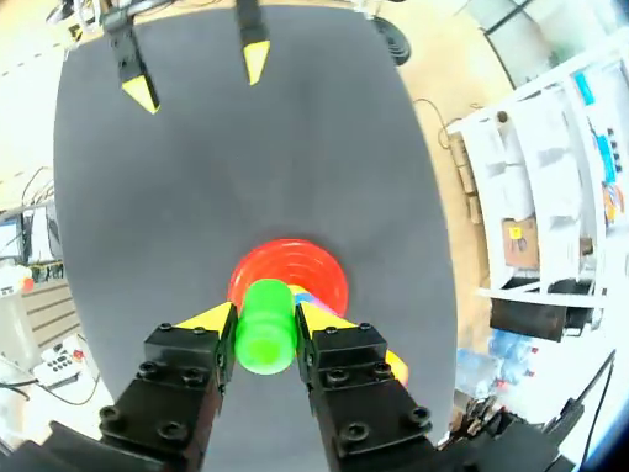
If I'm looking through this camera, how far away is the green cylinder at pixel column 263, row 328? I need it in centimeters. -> About 8.1 centimeters from the camera.
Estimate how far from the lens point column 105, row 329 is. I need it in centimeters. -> About 28.1 centimeters.
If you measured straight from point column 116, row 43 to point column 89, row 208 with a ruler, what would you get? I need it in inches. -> roughly 10.5 inches
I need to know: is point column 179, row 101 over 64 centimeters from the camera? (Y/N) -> N.
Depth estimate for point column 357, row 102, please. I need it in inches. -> It's 16.5 inches away.
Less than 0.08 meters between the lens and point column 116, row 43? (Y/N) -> N.
